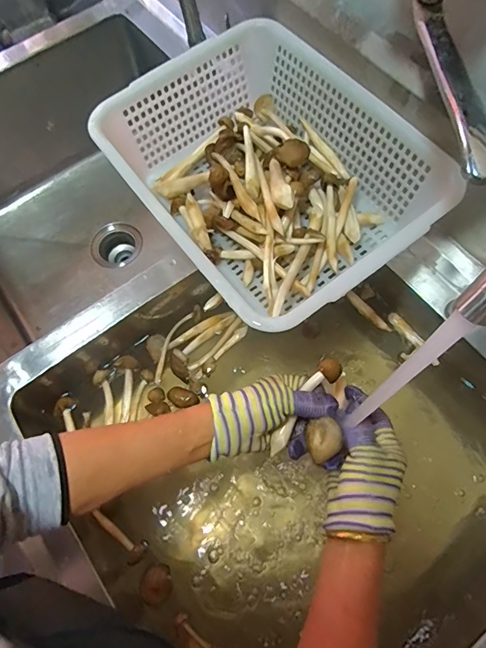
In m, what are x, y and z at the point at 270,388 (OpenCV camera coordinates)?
(0.026, 0.062, 0.389)

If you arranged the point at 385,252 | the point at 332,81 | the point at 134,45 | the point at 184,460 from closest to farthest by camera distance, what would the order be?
the point at 184,460 < the point at 385,252 < the point at 332,81 < the point at 134,45

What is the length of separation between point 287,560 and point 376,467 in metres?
0.209

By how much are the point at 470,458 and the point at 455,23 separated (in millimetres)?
489

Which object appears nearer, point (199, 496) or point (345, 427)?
point (345, 427)

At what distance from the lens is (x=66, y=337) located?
53.9cm

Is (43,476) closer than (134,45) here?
Yes

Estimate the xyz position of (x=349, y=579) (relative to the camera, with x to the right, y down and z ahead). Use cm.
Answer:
(8.4, 20.3, 32.1)

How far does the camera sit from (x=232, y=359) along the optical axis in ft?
1.938

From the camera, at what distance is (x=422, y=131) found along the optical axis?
1.523ft

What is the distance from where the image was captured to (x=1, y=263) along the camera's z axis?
0.930 m

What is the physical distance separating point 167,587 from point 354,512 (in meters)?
0.272

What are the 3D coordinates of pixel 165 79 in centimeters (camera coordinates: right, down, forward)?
(-10.2, -32.2, 54.8)

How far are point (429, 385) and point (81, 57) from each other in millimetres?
848

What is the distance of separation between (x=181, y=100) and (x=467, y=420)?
1.928 feet

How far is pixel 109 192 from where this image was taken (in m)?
0.947

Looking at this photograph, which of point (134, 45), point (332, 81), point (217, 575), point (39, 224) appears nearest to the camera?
point (217, 575)

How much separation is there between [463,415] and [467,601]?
21.6 cm

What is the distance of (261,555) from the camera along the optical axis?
48.5 cm

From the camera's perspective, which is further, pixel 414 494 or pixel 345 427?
pixel 414 494

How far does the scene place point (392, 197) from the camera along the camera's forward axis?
0.535 metres

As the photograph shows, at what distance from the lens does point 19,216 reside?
0.951 m

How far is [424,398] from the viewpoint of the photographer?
0.542 meters
